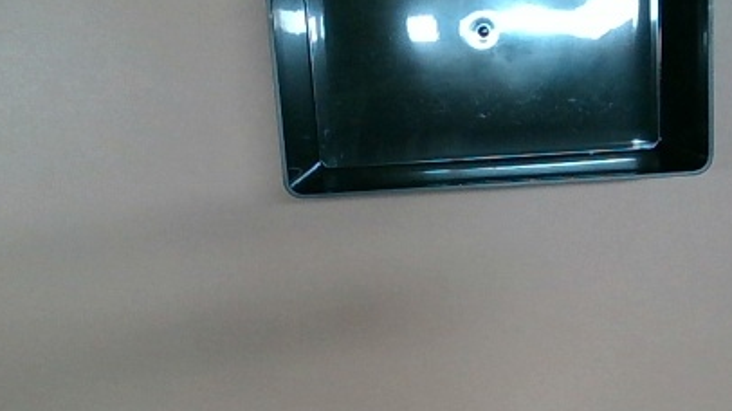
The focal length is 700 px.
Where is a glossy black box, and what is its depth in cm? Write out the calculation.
Location: (686, 17)
Edge pixels: (269, 28), (708, 1)
Span in pixels = √((708 − 269)² + (28 − 1)²) = 440 px
Physical span ≈ 33.7 cm
Depth = focal length × physical span / span in pixels = 700 × 33.7 / 440 = 53.6 cm
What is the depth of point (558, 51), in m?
0.60
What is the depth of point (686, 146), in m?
0.57
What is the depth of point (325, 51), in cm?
60.6
